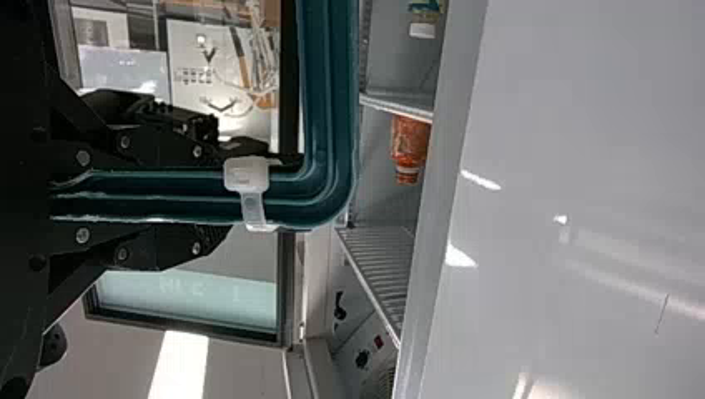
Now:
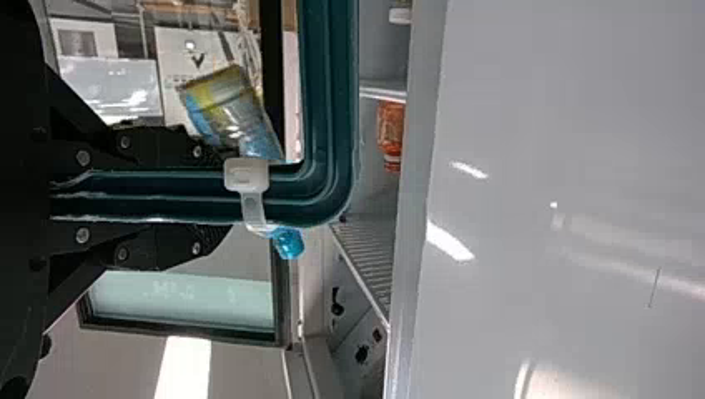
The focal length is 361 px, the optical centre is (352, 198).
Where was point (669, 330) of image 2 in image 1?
[675, 353]
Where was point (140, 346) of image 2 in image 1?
[140, 339]
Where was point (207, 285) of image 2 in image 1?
[211, 283]
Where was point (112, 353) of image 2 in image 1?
[110, 344]
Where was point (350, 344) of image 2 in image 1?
[350, 349]
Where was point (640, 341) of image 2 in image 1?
[646, 363]
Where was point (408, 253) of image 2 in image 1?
[424, 268]
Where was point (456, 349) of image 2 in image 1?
[466, 363]
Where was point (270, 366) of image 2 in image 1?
[269, 366]
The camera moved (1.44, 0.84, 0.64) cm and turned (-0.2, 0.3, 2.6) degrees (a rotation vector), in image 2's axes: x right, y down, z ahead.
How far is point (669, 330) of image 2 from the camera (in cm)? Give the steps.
Same point in image 1: (675, 353)
Lens distortion: small
Without the rotation = (675, 353) rotated by (0.2, -0.3, -2.6) degrees = (678, 336)
Parallax in x = 678 - 669 = 9 px, too small to triangulate
Depth ≈ 34.7 cm
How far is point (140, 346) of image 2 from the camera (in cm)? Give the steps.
Same point in image 1: (140, 339)
Lens distortion: small
Without the rotation = (140, 339) rotated by (0.2, -0.3, -2.6) degrees = (144, 348)
Parallax in x = 144 - 140 = 4 px, too small to triangulate
Depth ≈ 185.5 cm
